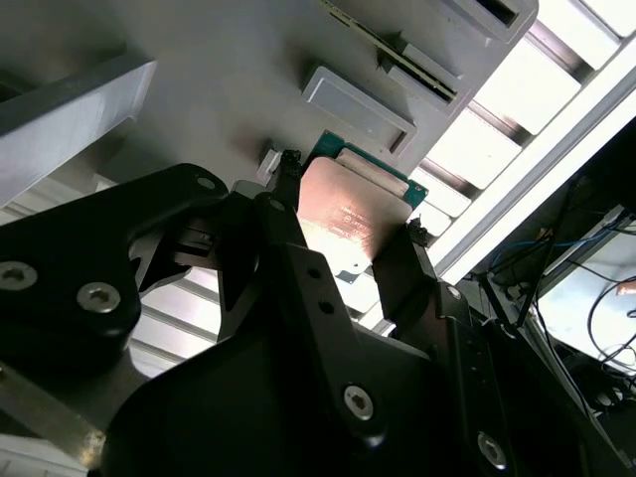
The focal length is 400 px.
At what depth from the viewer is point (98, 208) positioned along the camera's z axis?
0.084 metres

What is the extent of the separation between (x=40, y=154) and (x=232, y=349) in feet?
0.343

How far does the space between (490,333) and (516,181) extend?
0.511 ft

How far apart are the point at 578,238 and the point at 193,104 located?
110.8 cm

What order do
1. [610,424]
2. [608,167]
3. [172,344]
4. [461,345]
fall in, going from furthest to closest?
[610,424] > [608,167] > [172,344] > [461,345]

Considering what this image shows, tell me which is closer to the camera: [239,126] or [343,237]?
[343,237]

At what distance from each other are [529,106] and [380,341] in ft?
0.587

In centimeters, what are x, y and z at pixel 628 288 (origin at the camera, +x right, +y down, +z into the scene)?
(97.1, 16.2, 121.1)

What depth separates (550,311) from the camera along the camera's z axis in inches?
50.12

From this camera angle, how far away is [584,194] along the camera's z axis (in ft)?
3.806

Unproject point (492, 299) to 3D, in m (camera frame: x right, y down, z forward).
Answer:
(0.514, 0.184, 1.146)

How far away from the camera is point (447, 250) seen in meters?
0.259

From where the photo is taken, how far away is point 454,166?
225 millimetres

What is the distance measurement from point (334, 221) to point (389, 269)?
0.027m

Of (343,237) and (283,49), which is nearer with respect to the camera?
(343,237)

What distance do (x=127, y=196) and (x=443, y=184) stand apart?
18.5 cm

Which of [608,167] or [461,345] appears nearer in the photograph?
[461,345]

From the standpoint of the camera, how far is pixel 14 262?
0.213 ft

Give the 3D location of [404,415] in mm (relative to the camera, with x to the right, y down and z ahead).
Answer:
(16, 33, 71)

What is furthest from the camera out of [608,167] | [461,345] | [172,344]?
[608,167]

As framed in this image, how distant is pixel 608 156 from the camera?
981 millimetres

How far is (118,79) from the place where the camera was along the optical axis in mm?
162

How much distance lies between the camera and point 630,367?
1.443 metres
